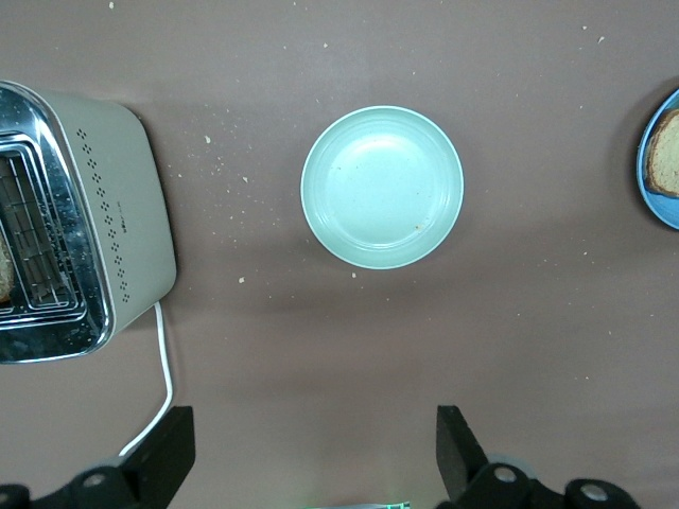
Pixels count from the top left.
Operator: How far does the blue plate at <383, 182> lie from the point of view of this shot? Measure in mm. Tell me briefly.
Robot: The blue plate at <383, 182> sits 518 millimeters from the camera.
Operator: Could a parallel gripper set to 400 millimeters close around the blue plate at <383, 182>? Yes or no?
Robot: yes
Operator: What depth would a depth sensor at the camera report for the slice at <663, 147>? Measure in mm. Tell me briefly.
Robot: The distance from the camera to the slice at <663, 147> is 490 millimeters.
